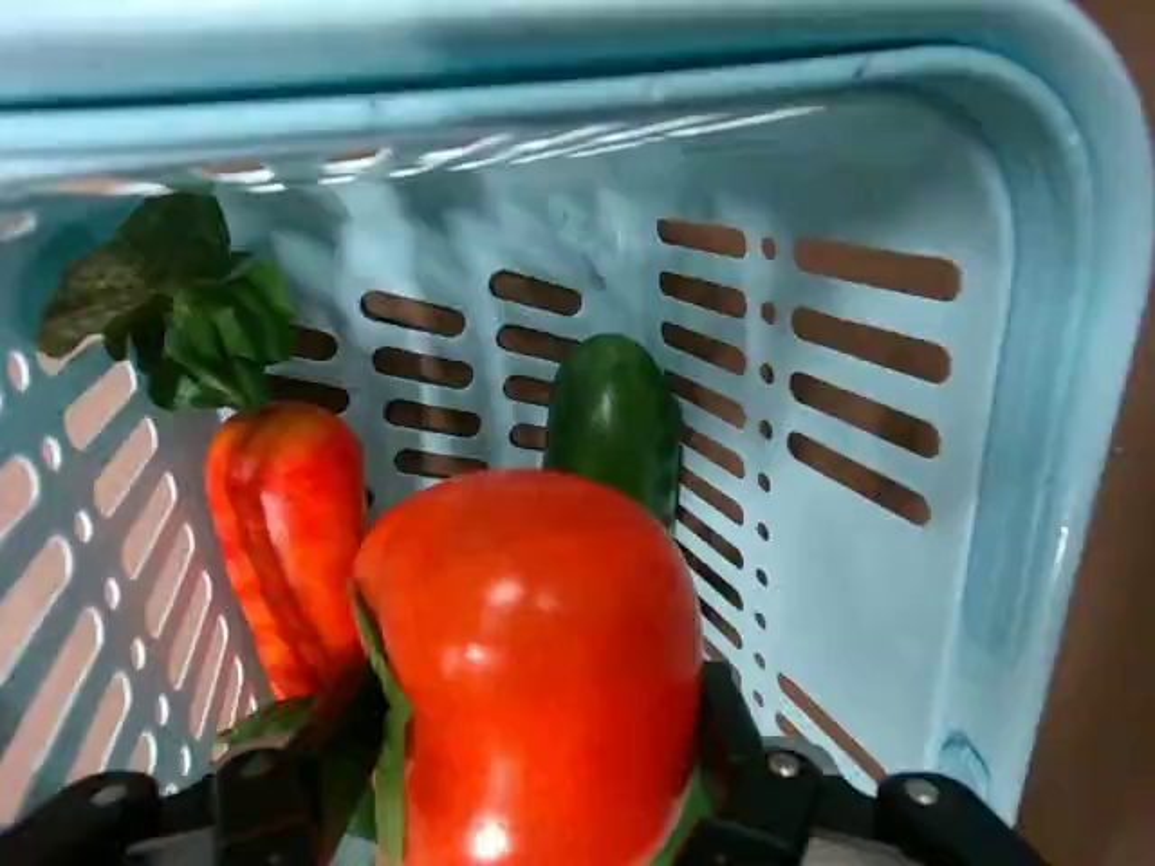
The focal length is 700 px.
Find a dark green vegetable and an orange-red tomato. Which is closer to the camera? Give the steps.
Dark green vegetable: at (614, 417), depth ≈ 21.9 cm
Orange-red tomato: at (535, 668), depth ≈ 11.3 cm
Depths: 11.3 < 21.9
Closer to the camera: orange-red tomato
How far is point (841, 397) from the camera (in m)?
0.166
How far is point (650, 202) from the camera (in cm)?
21.8
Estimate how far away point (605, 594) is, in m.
0.118
